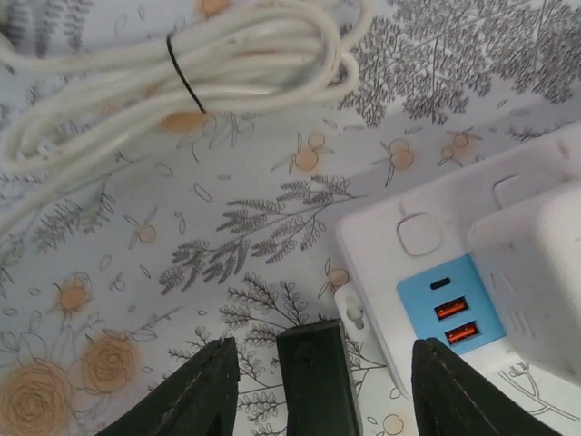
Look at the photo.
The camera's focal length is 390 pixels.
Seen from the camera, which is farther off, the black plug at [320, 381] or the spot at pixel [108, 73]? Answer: the spot at pixel [108, 73]
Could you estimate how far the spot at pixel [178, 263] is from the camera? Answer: 0.199 meters
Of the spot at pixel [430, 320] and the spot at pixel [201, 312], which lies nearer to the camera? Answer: the spot at pixel [430, 320]
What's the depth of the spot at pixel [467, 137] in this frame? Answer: 0.188 meters
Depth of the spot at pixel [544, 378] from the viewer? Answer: 0.166 meters
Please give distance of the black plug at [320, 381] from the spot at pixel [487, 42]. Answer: 0.183 meters
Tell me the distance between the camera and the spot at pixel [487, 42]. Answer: 0.194 meters
